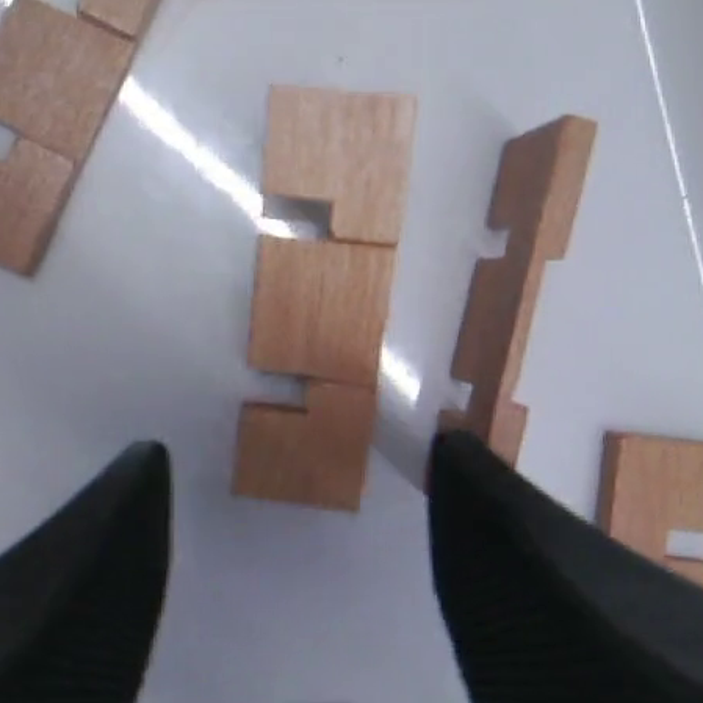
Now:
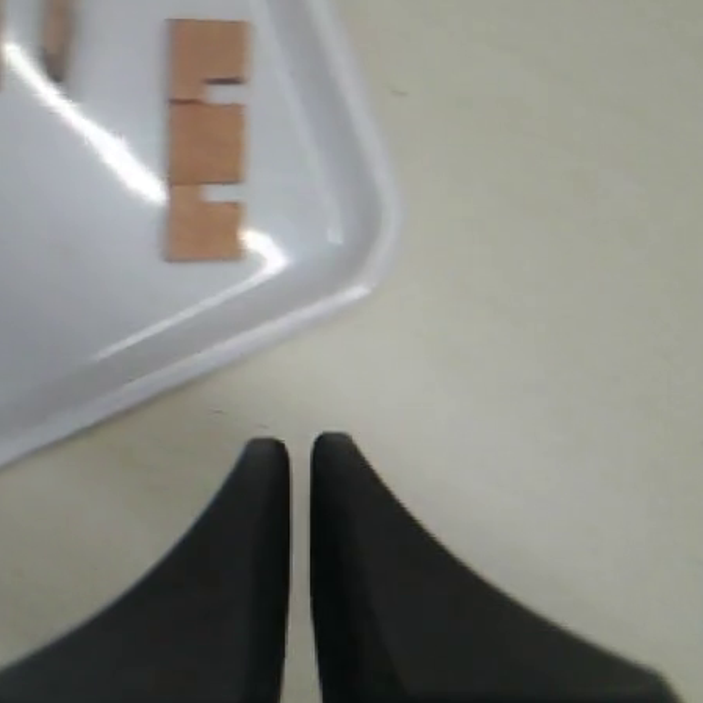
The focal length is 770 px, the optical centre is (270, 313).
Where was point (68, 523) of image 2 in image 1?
out of view
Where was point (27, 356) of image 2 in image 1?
out of view
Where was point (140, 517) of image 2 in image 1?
out of view
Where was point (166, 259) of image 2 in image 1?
out of view
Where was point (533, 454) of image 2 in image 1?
out of view
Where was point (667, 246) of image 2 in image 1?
out of view
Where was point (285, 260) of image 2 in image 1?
out of view
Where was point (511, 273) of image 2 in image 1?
out of view
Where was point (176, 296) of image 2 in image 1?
out of view
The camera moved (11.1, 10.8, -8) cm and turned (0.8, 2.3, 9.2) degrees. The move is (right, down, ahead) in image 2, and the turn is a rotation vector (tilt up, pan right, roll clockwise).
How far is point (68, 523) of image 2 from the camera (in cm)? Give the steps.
Match in image 1: out of view, so can't triangulate
Depth: about 24.9 cm
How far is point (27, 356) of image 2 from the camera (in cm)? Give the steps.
Match in image 1: out of view, so can't triangulate
Depth: about 24.7 cm
